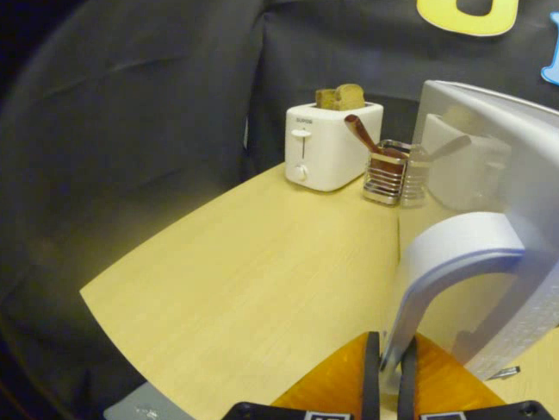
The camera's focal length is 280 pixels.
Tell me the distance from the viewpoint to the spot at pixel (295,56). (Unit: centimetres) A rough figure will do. 81 cm.
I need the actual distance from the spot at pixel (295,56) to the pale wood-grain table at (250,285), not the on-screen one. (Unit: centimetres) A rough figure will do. 83 cm.
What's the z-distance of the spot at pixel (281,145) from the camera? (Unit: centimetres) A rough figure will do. 101 cm.
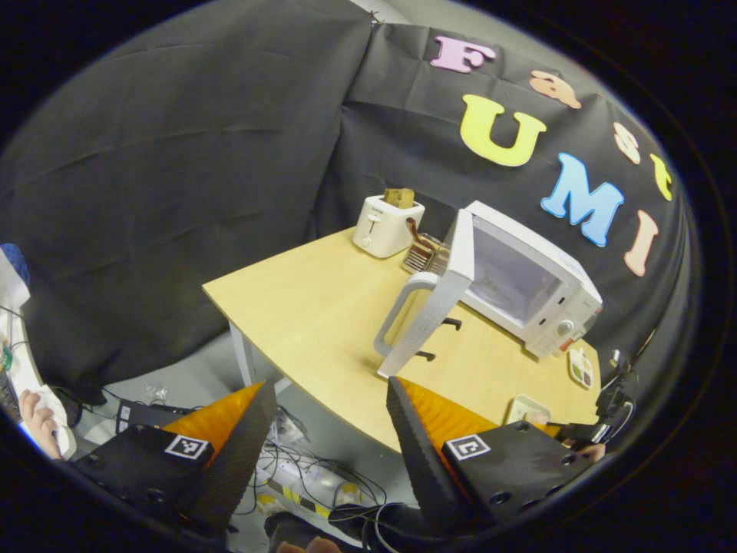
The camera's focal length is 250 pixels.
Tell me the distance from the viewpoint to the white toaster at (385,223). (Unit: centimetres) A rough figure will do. 67 cm.
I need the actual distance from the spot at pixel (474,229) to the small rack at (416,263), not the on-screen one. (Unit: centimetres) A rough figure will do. 21 cm.
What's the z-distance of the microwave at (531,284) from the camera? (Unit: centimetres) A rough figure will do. 59 cm.
